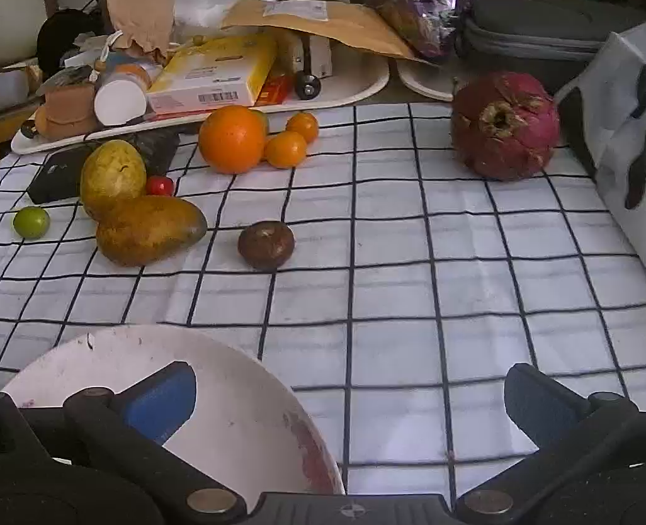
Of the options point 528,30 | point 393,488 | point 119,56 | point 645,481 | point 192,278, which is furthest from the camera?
point 119,56

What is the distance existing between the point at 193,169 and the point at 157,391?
0.970 feet

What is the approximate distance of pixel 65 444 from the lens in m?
0.08

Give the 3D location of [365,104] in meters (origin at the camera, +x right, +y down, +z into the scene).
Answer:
(0.036, -0.140, 0.400)

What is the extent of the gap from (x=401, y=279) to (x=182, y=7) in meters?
0.41

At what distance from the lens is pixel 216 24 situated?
45.9 cm

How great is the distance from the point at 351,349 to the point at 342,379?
0.02 metres

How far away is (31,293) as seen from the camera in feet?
0.99

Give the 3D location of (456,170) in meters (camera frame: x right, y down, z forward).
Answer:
(0.095, -0.066, 0.326)

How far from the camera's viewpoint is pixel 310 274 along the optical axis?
0.912ft

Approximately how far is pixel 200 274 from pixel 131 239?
4.9 centimetres

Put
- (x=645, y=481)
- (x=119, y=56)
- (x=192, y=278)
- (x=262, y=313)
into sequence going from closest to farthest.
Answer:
1. (x=645, y=481)
2. (x=262, y=313)
3. (x=192, y=278)
4. (x=119, y=56)

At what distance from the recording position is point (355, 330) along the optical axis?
0.24 m

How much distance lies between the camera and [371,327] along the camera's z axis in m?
0.24

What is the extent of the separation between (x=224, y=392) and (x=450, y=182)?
206 mm

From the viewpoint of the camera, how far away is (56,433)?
0.08m

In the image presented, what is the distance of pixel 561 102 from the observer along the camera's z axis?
12.80 inches

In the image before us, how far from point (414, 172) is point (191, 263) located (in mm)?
167

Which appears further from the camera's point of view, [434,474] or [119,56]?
[119,56]

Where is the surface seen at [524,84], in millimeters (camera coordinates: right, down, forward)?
(130, -117, 272)

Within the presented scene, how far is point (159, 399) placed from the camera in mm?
107

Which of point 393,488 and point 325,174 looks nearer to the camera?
point 393,488

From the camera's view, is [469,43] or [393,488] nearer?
[393,488]
